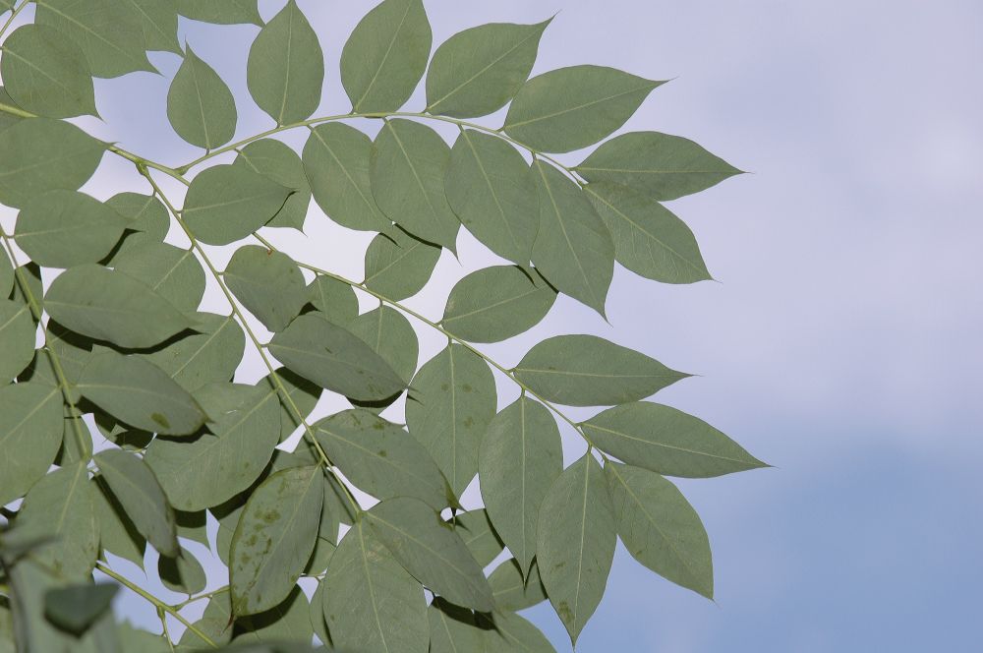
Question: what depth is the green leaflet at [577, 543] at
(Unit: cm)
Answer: I'd estimate 46.1cm.

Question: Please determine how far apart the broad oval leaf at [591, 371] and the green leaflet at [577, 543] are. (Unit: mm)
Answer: They're about 57mm apart.

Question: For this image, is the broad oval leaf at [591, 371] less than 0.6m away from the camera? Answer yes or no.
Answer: yes

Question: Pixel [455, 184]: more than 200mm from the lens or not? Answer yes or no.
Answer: yes

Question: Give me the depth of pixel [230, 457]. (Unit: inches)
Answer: Depth: 17.5in.

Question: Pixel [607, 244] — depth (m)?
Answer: About 0.470m.

